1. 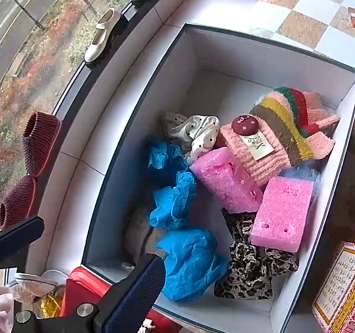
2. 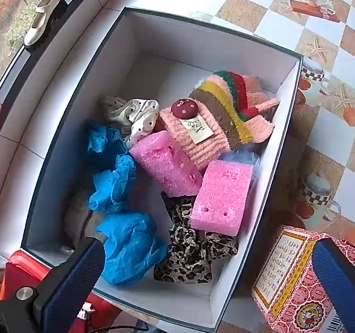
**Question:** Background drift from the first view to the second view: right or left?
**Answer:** left

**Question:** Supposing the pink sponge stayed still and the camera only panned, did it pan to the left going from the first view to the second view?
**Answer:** no

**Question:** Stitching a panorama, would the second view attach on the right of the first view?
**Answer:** yes

